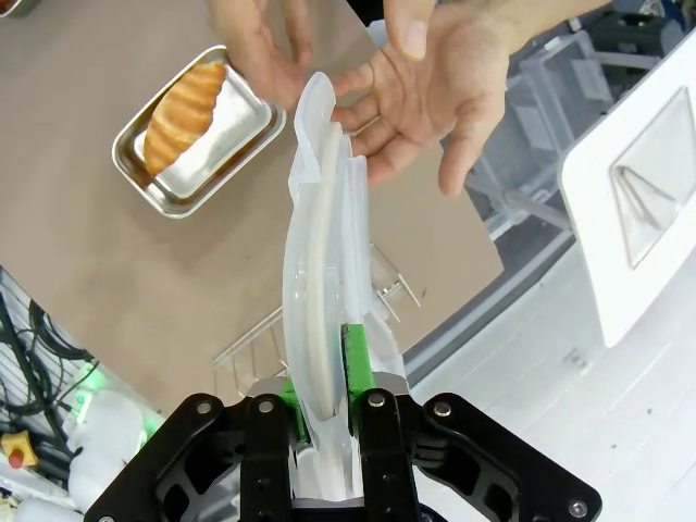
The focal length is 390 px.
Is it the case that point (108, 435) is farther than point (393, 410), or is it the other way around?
point (108, 435)

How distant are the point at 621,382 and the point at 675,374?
0.742 feet

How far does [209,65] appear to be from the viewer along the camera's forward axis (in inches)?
14.60

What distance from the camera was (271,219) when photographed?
0.51 m

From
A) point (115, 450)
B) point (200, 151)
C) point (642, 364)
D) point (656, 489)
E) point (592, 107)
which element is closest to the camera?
point (200, 151)

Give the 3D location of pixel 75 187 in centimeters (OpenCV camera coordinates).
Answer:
(-34.9, -10.4, 41.5)

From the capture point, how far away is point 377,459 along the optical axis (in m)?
0.09

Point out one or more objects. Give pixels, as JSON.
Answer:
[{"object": "clear lid", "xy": [315, 216]}]

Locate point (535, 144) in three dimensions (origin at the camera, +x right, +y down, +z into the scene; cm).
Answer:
(82.0, -54.6, 154.9)

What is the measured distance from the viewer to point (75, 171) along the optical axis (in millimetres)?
408

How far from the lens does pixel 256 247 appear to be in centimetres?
51.7

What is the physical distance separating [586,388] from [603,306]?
686mm

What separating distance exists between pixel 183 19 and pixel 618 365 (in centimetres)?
164.8

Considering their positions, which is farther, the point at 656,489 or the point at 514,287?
the point at 514,287

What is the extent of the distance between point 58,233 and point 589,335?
173.8 centimetres

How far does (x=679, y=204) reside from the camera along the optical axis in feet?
2.40

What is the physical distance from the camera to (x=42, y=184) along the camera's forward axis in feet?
1.31

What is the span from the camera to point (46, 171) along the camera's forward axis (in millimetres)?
394
